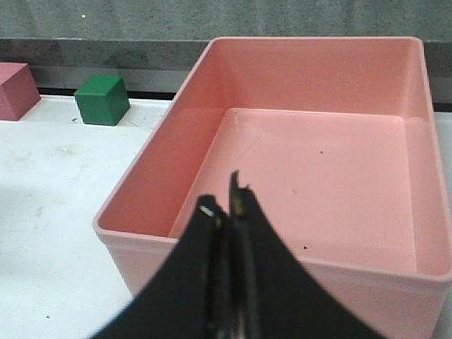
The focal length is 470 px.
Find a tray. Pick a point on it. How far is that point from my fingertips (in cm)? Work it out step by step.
Where the fingertips would meet: at (230, 229), depth ~ 11.7 cm
Tray: at (298, 169), depth ~ 51.1 cm
Forward = object depth - fingertip depth = 51.1 - 11.7 = 39.4 cm
Right of the fingertips ~ 8.4 cm
Down from the fingertips ~ 4.4 cm
Distance = sqrt(forward**2 + right**2 + down**2) = sqrt(39.4**2 + 8.4**2 + 4.4**2) = 40.5 cm
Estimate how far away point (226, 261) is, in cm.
9.7
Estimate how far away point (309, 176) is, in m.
0.50
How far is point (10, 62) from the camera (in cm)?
71.2
